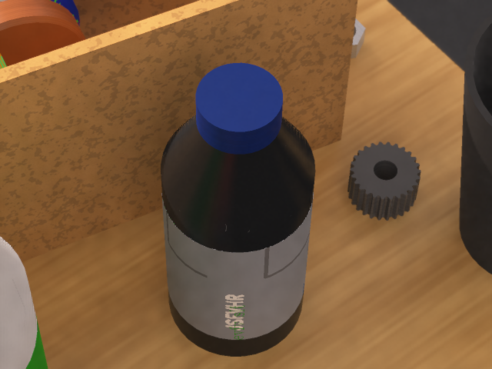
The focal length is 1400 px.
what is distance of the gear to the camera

around 609 millimeters

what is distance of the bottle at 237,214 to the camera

around 496 millimeters

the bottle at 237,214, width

around 55 millimeters

